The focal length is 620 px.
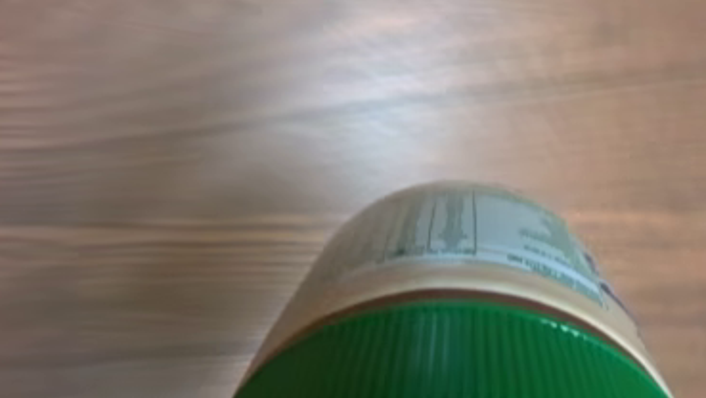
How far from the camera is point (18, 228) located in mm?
359

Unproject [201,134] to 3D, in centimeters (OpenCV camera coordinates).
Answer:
(-8.2, -3.5, 36.7)

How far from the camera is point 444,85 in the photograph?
0.383 meters

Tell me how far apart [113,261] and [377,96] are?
176 millimetres

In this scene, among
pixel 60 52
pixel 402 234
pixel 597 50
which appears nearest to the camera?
pixel 402 234

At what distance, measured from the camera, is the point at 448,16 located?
0.380 m

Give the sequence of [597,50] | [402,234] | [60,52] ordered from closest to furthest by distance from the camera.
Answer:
[402,234]
[60,52]
[597,50]

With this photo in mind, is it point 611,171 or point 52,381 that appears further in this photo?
point 611,171

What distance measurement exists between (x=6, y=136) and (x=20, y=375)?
12.9 cm

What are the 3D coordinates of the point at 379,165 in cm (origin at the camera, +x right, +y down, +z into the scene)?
(1.8, -2.0, 38.1)

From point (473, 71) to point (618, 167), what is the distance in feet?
0.392

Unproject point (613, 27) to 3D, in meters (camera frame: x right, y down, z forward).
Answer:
(0.170, -0.113, 0.394)

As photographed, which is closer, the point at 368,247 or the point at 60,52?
the point at 368,247

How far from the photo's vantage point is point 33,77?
356 millimetres

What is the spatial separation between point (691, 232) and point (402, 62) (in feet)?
0.773

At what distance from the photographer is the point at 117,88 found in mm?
361

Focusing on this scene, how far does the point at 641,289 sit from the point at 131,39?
1.164 feet

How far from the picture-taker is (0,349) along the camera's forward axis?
1.187 feet

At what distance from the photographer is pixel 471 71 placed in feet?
1.260

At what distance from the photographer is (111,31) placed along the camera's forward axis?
0.359 m

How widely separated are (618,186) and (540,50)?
0.105 metres

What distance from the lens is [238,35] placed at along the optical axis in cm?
36.7

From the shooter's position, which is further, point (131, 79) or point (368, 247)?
point (131, 79)
